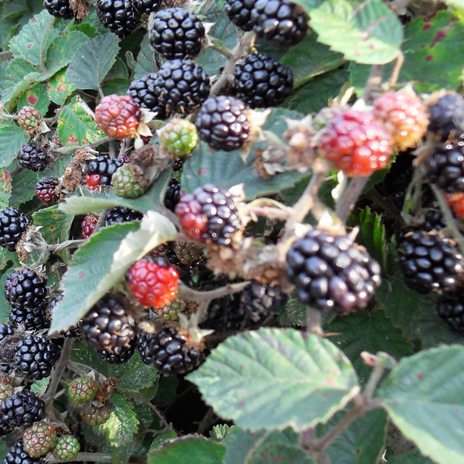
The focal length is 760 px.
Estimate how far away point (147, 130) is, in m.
0.243
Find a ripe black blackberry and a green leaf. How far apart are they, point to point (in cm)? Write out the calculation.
Ripe black blackberry: at (332, 272), depth ≈ 17.0 cm
Green leaf: at (277, 380), depth ≈ 17.4 cm
Offset across the image ≈ 2.7 cm
Depth offset = 17.4 - 17.0 = 0.4 cm
Distance = sqrt(offset across the image^2 + depth offset^2) = sqrt(2.7^2 + 0.4^2) = 2.7 cm
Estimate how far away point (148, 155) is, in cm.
22.8
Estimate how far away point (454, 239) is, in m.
0.195
